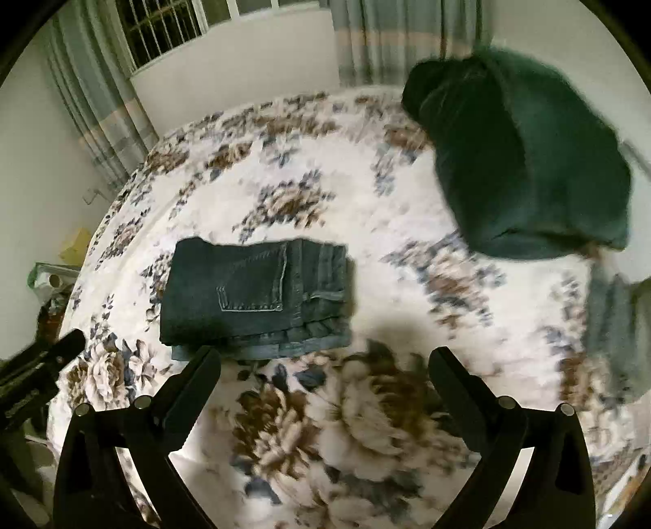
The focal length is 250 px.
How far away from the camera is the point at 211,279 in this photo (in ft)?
1.29

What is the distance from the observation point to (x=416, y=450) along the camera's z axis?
10.19 inches

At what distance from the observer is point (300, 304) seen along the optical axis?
34.6 cm

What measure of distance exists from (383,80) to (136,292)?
1.33 metres

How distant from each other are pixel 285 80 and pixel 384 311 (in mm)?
1256

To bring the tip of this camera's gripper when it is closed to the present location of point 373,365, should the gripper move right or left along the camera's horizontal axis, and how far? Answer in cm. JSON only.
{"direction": "right", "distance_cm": 6.7}

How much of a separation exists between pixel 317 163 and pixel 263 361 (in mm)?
456

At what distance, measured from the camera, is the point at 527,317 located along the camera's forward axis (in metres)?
0.33

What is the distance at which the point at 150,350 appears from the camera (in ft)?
1.16

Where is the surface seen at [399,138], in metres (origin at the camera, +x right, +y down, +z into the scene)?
(0.203, -0.366, 0.581)

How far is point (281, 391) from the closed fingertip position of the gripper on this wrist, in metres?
0.22

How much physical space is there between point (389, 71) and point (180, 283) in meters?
1.28

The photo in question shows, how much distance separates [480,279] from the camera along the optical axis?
1.225 feet

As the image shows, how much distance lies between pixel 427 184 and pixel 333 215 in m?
0.23

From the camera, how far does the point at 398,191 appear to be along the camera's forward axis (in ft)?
1.60

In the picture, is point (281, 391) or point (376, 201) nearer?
point (281, 391)

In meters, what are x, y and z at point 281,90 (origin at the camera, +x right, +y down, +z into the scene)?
(-0.223, -0.961, 1.035)

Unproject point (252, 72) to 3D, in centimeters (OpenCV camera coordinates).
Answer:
(-36.6, -103.6, 92.7)

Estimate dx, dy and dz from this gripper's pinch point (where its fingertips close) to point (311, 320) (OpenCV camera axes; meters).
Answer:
(-0.017, 0.026, 0.204)

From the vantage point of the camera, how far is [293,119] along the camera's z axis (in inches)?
27.48

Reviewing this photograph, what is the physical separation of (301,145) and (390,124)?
279 millimetres

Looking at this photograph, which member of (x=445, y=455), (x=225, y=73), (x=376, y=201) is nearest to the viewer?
(x=445, y=455)

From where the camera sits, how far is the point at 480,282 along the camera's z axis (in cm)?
37.1

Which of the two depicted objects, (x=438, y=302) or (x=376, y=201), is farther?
(x=376, y=201)

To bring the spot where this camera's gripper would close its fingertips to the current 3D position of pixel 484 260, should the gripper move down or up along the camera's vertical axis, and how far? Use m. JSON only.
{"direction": "up", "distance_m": 0.063}

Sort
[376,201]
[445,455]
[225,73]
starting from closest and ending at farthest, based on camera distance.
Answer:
[445,455]
[376,201]
[225,73]

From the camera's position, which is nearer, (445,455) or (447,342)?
(445,455)
